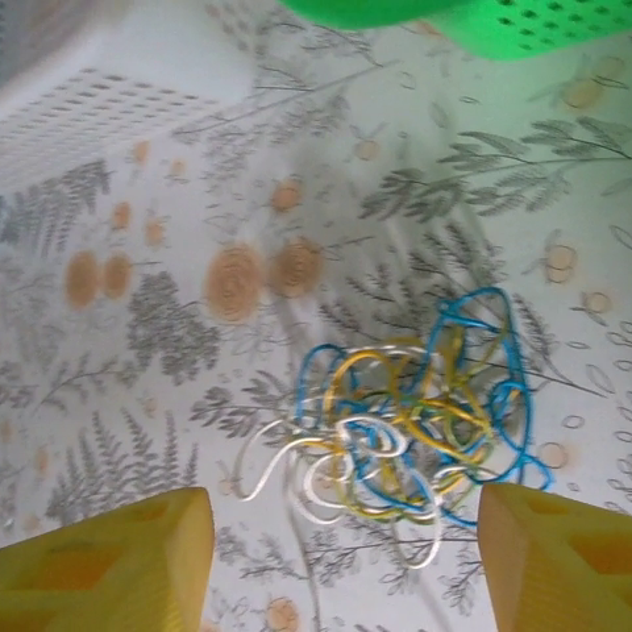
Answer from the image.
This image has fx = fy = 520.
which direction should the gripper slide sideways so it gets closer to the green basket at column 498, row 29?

Right.

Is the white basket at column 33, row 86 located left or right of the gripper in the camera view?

Left.

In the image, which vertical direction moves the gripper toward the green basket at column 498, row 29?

Up.

